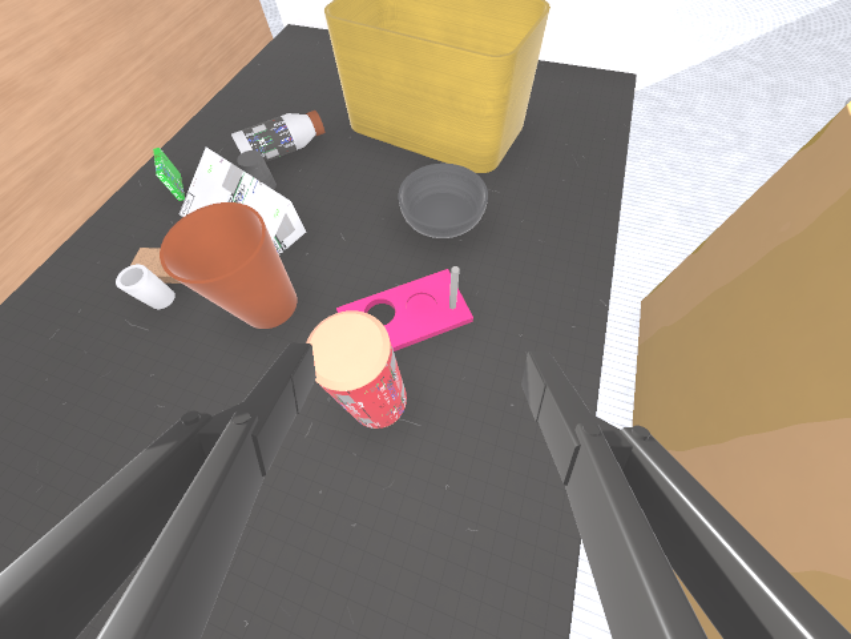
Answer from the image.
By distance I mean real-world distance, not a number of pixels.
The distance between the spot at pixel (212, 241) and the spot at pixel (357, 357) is 8.7 in.
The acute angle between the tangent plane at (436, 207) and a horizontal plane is 0°.
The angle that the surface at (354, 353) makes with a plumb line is 90°.
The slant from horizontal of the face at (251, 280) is 83°.
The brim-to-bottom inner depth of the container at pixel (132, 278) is 1.6 in.
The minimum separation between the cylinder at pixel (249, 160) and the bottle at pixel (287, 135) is 0.7 in.
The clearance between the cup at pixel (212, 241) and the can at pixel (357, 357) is 3.9 in.
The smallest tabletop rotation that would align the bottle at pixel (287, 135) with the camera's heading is 63°.
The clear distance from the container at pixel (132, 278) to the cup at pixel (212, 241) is 2.9 in.
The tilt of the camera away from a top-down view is 27°.
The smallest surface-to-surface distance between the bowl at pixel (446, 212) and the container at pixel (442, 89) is 1.5 in.
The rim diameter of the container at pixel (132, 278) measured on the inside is 0.9 in.
